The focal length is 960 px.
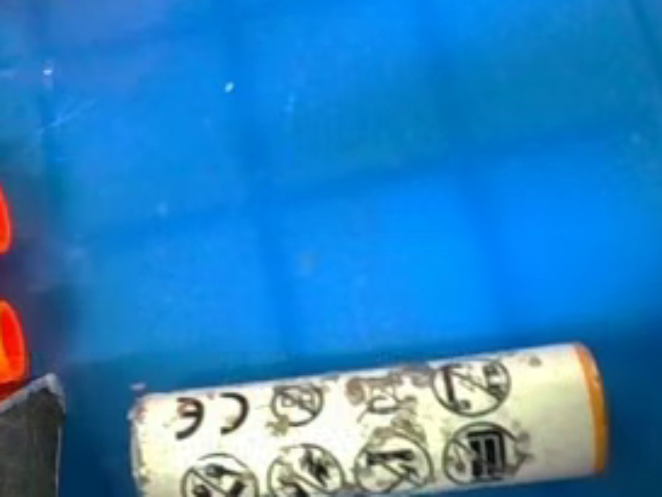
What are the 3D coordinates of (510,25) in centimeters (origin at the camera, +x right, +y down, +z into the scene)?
(2.2, -2.7, 12.0)

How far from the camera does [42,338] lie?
0.110m

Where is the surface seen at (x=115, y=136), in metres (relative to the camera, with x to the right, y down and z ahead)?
(-0.027, -0.014, 0.118)

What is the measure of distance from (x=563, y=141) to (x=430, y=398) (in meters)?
0.038

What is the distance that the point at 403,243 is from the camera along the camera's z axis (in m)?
0.113

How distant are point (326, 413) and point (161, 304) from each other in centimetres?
2.7

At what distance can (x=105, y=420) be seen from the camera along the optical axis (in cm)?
10.7

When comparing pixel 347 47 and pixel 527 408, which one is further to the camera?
pixel 347 47

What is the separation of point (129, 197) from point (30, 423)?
0.106 feet

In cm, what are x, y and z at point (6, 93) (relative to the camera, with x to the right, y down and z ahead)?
(-4.1, -1.9, 11.9)

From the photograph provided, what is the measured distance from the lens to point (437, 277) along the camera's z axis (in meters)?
0.111

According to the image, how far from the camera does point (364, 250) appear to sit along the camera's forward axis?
0.113m

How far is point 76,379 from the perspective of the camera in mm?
109

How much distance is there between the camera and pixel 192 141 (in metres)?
0.117

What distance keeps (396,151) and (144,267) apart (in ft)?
0.109

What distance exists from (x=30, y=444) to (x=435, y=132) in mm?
59

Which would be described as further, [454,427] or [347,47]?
[347,47]

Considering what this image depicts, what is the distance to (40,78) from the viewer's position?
0.120 meters

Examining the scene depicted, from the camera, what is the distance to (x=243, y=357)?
0.358ft

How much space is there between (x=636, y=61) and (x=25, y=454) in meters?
0.083
